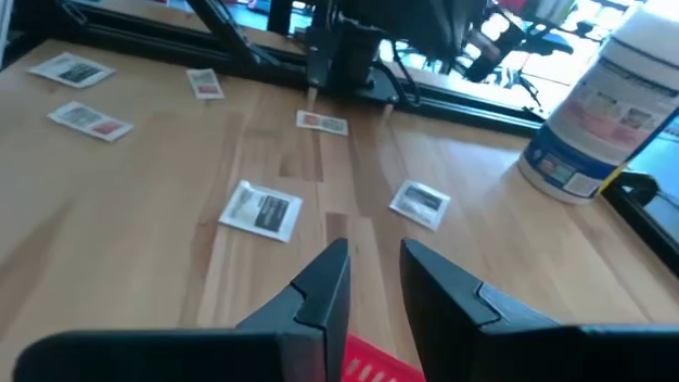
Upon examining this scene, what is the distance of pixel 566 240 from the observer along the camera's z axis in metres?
0.39

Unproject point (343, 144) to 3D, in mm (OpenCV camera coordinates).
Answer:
(5, -54, 409)

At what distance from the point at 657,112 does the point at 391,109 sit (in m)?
0.29

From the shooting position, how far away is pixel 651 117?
35.6cm

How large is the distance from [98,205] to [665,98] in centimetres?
52.5

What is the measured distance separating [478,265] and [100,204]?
0.32 m

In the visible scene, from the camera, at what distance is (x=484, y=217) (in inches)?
14.85

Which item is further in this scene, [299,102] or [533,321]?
[299,102]

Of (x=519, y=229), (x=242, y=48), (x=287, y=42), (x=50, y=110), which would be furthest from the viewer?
(x=287, y=42)

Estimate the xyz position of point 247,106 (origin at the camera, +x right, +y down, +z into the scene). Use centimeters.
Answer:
(-10.8, -10.0, 41.7)

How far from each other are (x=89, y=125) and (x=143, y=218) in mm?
130

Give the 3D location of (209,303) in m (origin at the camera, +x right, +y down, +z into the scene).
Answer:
(-0.085, 0.074, 0.232)

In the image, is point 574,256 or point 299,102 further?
point 299,102

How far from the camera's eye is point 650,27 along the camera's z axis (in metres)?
0.33

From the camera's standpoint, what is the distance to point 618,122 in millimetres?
370

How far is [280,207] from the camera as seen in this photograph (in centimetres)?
31.0

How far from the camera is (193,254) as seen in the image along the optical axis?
0.26 m

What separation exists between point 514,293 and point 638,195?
33.2 cm

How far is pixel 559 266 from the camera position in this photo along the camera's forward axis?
351 millimetres

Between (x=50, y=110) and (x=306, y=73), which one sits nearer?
(x=50, y=110)

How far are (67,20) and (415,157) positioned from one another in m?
0.43

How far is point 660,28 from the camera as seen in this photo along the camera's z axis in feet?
1.07

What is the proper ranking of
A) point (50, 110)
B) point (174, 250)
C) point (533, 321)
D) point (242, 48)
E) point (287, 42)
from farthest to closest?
point (287, 42)
point (242, 48)
point (50, 110)
point (174, 250)
point (533, 321)
